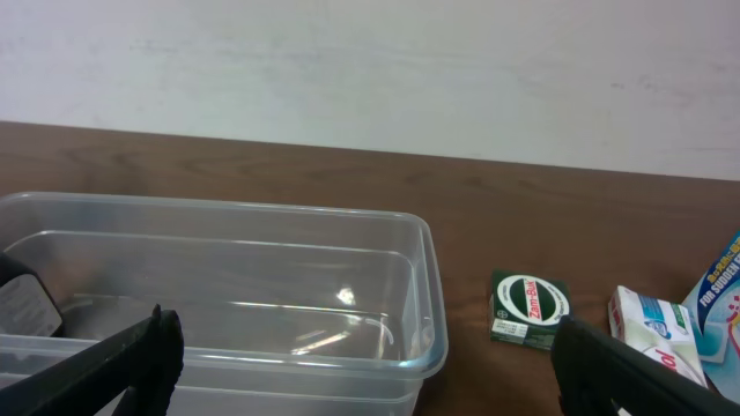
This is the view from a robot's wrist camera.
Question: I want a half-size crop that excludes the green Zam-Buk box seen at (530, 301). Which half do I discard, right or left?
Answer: right

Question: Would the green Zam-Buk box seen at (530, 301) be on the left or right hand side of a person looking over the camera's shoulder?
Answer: right

